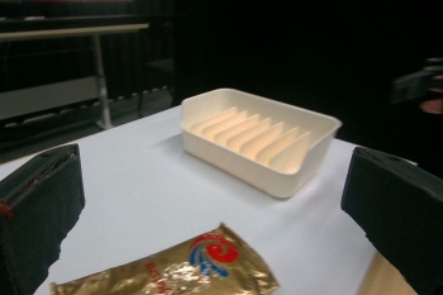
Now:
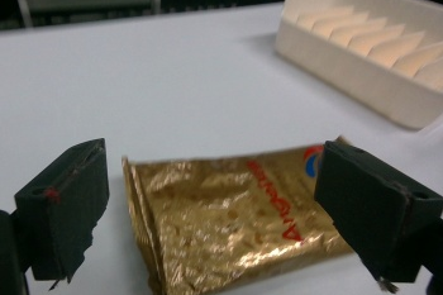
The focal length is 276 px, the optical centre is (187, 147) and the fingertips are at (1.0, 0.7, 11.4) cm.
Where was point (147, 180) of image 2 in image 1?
out of view
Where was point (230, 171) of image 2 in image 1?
[133, 274]
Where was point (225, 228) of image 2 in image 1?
out of view
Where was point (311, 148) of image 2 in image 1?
[197, 239]
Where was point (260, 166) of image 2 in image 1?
[155, 265]
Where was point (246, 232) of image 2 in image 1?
out of view
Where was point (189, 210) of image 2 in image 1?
out of view
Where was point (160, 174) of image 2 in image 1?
[81, 288]
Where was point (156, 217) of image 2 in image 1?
out of view
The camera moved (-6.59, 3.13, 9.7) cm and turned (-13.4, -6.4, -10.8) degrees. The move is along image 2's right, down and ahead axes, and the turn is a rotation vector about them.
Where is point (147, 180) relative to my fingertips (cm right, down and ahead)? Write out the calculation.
Match in image 1: out of view, so can't triangulate
Depth ≈ 17.4 cm
Right of the camera = (x − centre x) × depth / focal length = (147 − 187) × 17.4 / 276 = -2.5 cm
Down from the camera = (y − centre y) × depth / focal length = (180 − 147) × 17.4 / 276 = 2.1 cm
From the fingertips = (right, down, depth) − fingertips = (-2.5, 2.1, 17.4) − (1.0, 0.7, 11.4) = (-3.5, 1.4, 6.0) cm
Would the fingertips close on that exact spot? no
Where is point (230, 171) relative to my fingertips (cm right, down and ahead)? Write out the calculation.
Match in image 1: (133, 274)
Lens distortion: small
Corrected for the turn = (133, 274) rotated by (13.4, 6.4, 10.8) degrees = (152, 193)
Shift in x = 152 − 230 = -78 px
Pixels from centre = 152 − 187 = -35 px
Depth = (focal length × move right − pixels from centre × move ahead) / shift = (276 × (-6.59) − (-35) × 9.7) / (-78) = (-1818.84 − (-339.5)) / (-78) = -1479.34 / (-78) = 19.0 cm
Right of the camera = (x − centre x) × depth / focal length = (230 − 187) × 19.0 / 276 = 3.0 cm
Down from the camera = (y − centre y) × depth / focal length = (171 − 147) × 19.0 / 276 = 1.7 cm
From the fingertips = (right, down, depth) − fingertips = (3.0, 1.7, 19.0) − (1.0, 0.7, 11.4) = (2.0, 1.0, 7.6) cm
Would the fingertips close on that exact spot? no
